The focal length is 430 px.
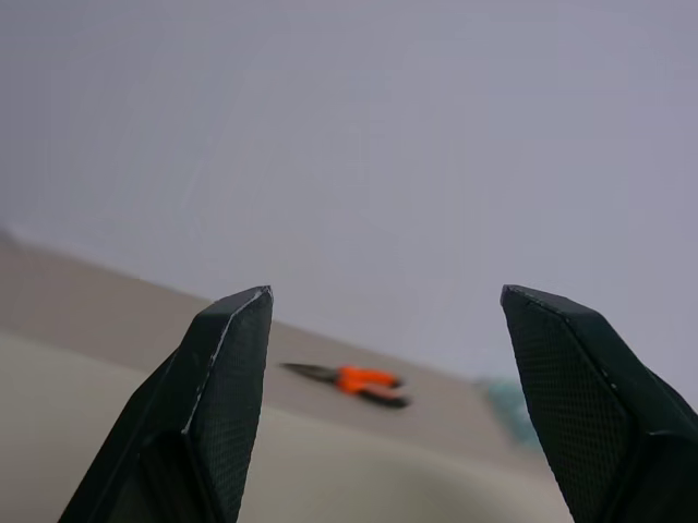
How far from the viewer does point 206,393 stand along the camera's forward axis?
6.2 cm

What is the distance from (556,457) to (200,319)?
69 millimetres

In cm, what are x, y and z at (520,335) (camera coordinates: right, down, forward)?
(3.8, 1.6, 9.4)

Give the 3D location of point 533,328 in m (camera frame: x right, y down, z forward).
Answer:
(0.037, 0.013, 0.086)

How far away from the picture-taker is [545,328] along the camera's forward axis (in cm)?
8.0

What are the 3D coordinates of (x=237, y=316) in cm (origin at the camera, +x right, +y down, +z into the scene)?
(-2.0, 1.0, 7.9)

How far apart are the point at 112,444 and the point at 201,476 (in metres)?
0.013

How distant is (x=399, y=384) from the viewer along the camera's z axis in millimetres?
586

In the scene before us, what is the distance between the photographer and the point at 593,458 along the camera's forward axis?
6.5 cm

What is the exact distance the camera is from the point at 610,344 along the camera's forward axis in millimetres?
68

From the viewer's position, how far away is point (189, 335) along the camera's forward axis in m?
0.072

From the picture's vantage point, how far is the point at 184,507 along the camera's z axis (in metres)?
0.060

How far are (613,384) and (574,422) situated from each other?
1.2 cm

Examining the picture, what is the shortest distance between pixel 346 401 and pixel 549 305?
457 millimetres

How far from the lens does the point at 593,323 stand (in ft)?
0.241

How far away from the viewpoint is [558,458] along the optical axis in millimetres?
76

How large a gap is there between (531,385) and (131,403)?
0.244 ft
